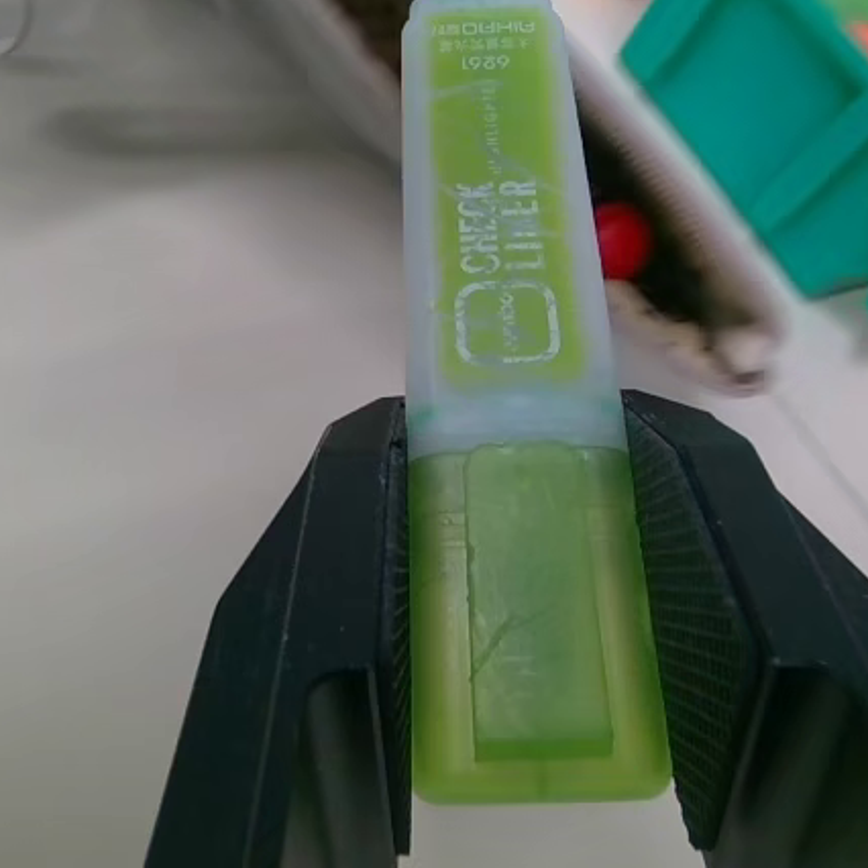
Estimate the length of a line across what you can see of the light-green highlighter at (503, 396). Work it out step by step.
Actual size: about 2.3 cm
Edges: (408, 399), (618, 393)
Apparent size = sqrt((618 - 408)^2 + (399 - 393)^2) = 210 px
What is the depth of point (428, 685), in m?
0.075
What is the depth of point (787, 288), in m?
0.329
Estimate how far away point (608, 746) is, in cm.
7.2
